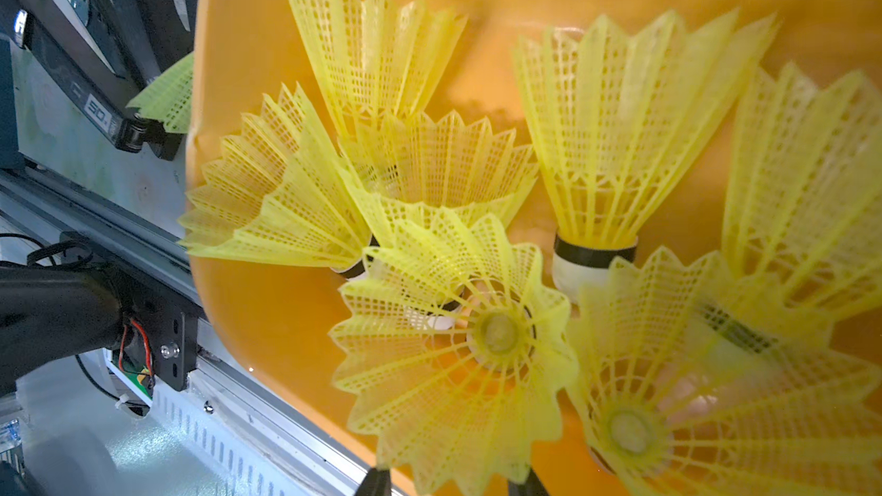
sideways move needed to align with the neon yellow-green plastic shuttlecock at [833, 192]? Measure in centimetres. No need to be exact. Number only. Positive means right.

9

Gripper-frame vertical error to the neon yellow-green plastic shuttlecock at [833, 192]? Measure in centimetres. No need to be exact. Number only. Positive means up.

7

Give the depth of the neon yellow-green plastic shuttlecock at [833, 192] relative to the camera. Measure in centimetres. No need to be exact. Number only.

8

